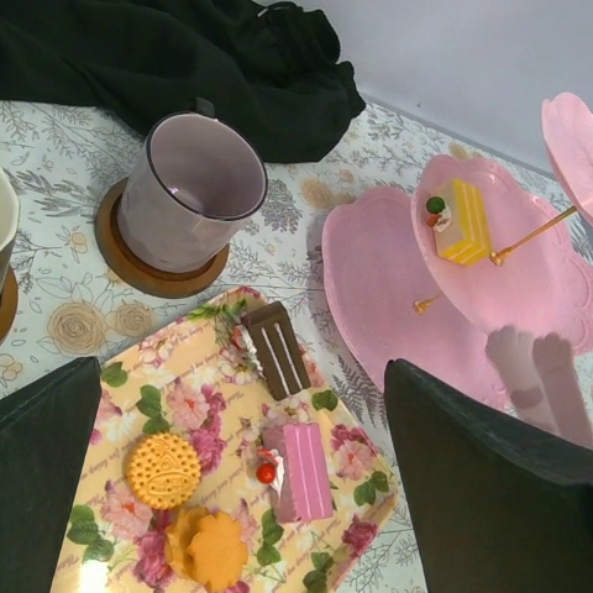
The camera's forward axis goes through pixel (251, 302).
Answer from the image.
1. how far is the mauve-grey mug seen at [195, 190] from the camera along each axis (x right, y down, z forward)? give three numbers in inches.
[-1.7, -3.5, 16.8]
